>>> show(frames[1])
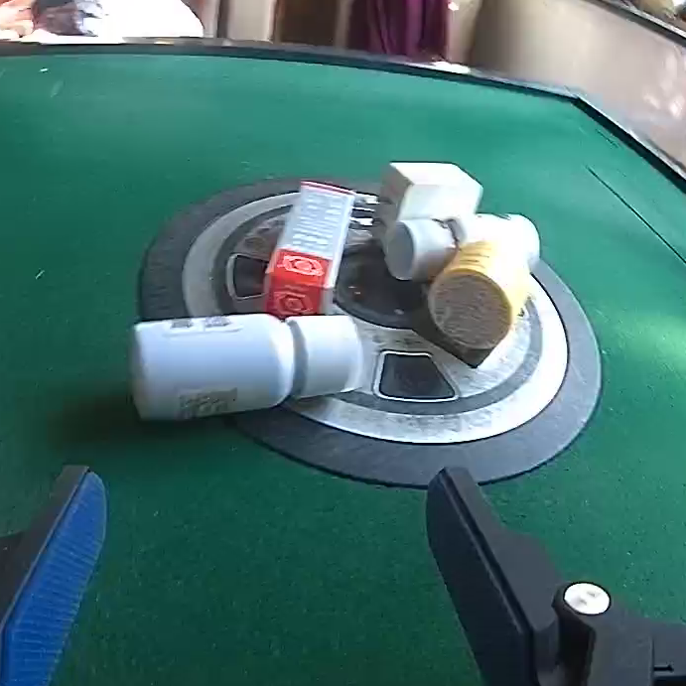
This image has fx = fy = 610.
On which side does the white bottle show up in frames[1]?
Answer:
left
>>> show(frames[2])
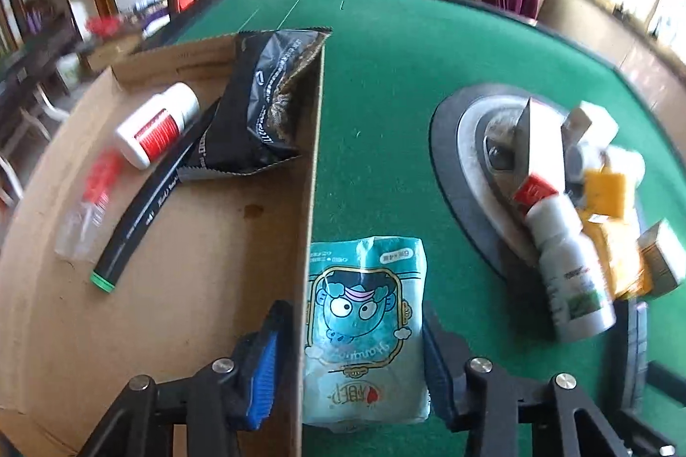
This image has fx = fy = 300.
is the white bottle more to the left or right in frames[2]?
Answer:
right
